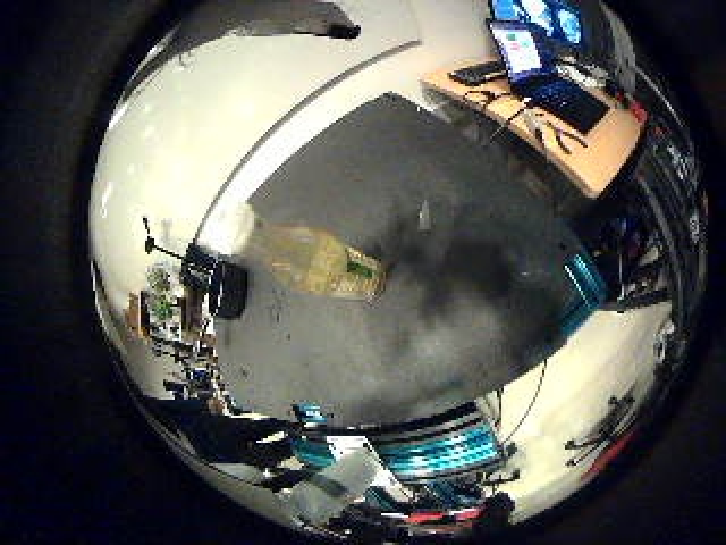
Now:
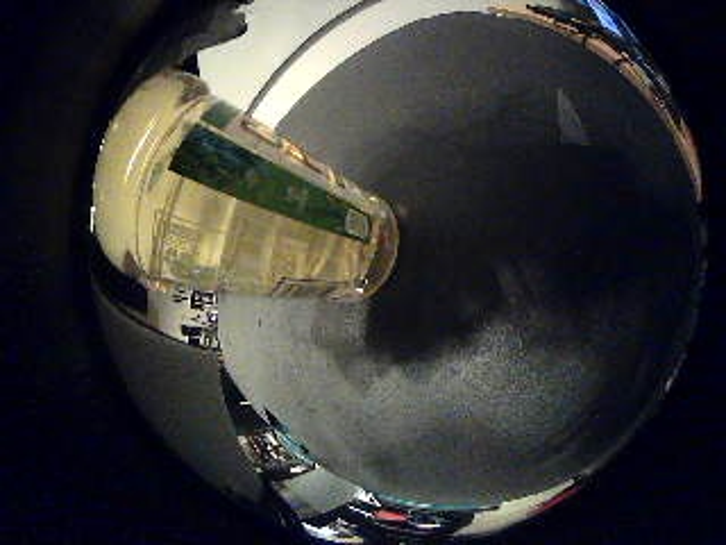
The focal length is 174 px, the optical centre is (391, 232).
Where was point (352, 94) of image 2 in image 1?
[327, 192]
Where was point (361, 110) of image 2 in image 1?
[336, 209]
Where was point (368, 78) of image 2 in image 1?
[335, 179]
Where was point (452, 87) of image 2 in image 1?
[380, 200]
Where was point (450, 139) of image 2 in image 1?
[379, 233]
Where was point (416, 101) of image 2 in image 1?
[364, 209]
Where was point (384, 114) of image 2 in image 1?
[350, 216]
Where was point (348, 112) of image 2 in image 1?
[328, 209]
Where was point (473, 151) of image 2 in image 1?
[387, 238]
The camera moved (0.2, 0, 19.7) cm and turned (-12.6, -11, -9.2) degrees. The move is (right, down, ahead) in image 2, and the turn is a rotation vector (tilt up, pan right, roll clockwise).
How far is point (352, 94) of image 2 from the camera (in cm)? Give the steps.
In image 1: (327, 192)
Lens distortion: too large to triangulate
Estimated depth ≈ 22.5 cm
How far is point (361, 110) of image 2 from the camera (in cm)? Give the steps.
In image 1: (336, 209)
Lens distortion: too large to triangulate
Estimated depth ≈ 18.8 cm
